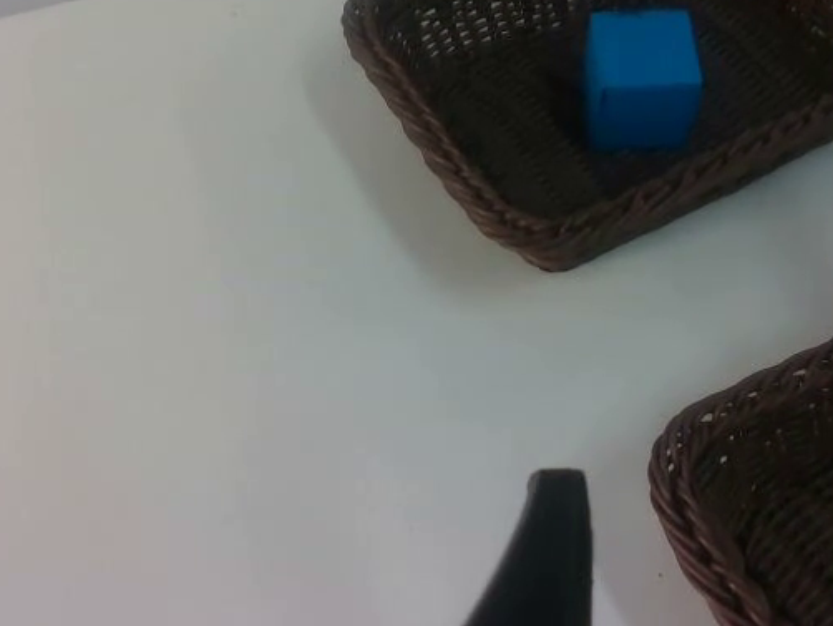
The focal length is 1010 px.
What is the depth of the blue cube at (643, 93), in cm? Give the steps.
Physical span ≈ 6.8 cm
Edges: (643, 12), (643, 148)
Span in pixels = 148 − 12 = 136 px
Distance from the camera = focal length × physical span / span in pixels = 1010 × 6.8 / 136 = 50.5 cm
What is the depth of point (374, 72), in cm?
48.6
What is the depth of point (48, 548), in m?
0.42
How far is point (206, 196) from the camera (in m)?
0.53
